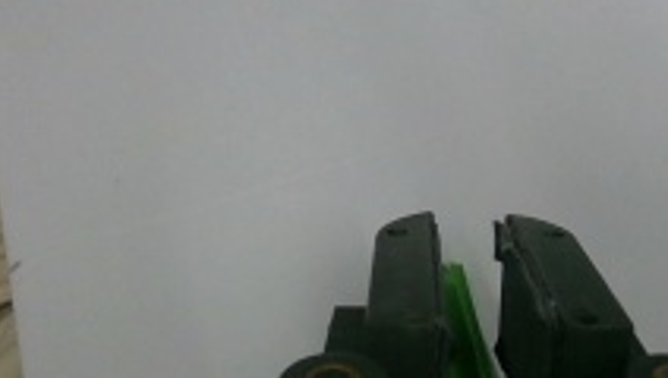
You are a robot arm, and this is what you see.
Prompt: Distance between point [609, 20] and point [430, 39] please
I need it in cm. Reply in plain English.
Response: Around 3.7 cm, point to point.

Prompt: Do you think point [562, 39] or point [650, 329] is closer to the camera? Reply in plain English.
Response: That's point [650, 329].

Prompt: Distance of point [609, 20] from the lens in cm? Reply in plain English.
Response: It's roughly 13.9 cm from the lens.

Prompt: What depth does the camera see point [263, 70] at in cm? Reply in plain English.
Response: 14.6 cm from the camera.

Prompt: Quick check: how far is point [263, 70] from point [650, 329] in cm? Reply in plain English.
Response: Roughly 9.1 cm in a straight line.

